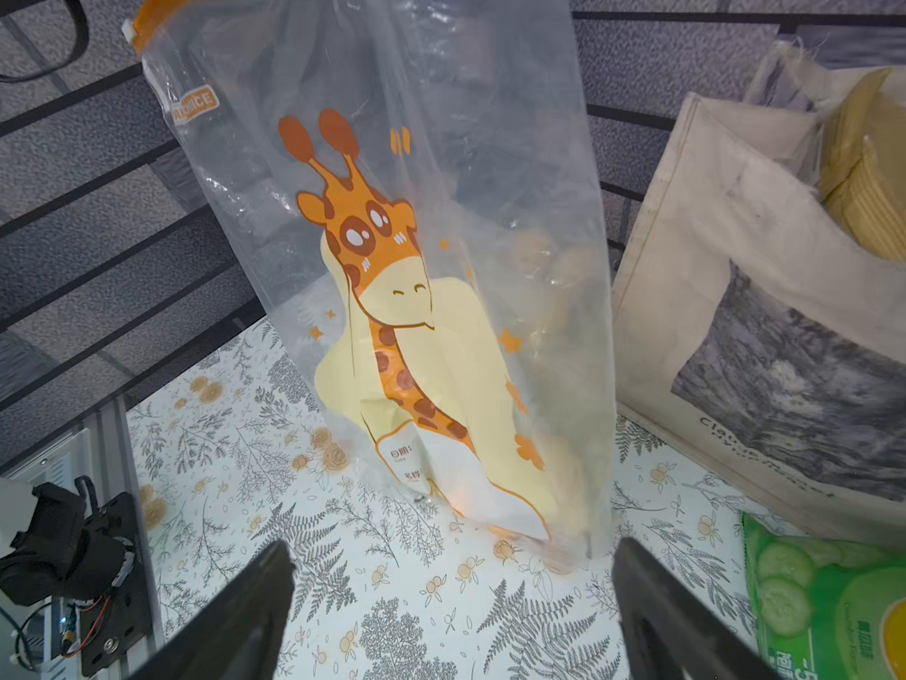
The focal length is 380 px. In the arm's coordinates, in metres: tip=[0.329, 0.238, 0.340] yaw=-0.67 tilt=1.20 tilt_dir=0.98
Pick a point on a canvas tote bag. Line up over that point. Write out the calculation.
Canvas tote bag: pixel (802, 355)
Spot straight below the gripper: (524, 664)
Gap right in the image ≈ 0.202 m
Gap up in the image ≈ 0.130 m
Image right, in the arm's axes = (cos(yaw), sin(yaw)) = (cos(-0.67), sin(-0.67)) = (0.784, -0.621)
Image up, in the arm's axes = (-sin(yaw), cos(yaw)) = (0.621, 0.784)
Move = gap right × image right + gap up × image up = 0.202 × (0.784, -0.621) + 0.130 × (0.621, 0.784) = (0.239, -0.024) m
Goal = tip + move = (0.329, 0.238) + (0.239, -0.024) = (0.568, 0.214) m
Distance to move = √(0.239² + (-0.024)²) = 0.240 m
Already lined up (within 0.02 m)? 0.240 ≥ 0.02, so no
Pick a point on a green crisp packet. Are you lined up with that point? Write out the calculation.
Green crisp packet: pixel (862, 612)
Spot straight below the gripper: (524, 664)
Gap right in the image ≈ 0.225 m
Gap up in the image ≈ 0.017 m
Image right, in the arm's axes = (cos(yaw), sin(yaw)) = (cos(-0.67), sin(-0.67)) = (0.784, -0.621)
Image up, in the arm's axes = (-sin(yaw), cos(yaw)) = (0.621, 0.784)
Move = gap right × image right + gap up × image up = 0.225 × (0.784, -0.621) + 0.017 × (0.621, 0.784) = (0.187, -0.126) m
Goal = tip + move = (0.329, 0.238) + (0.187, -0.126) = (0.516, 0.112) m
Distance to move = √(0.187² + (-0.126)²) = 0.225 m
Lined up (within 0.02 m)? 0.225 ≥ 0.02, so no
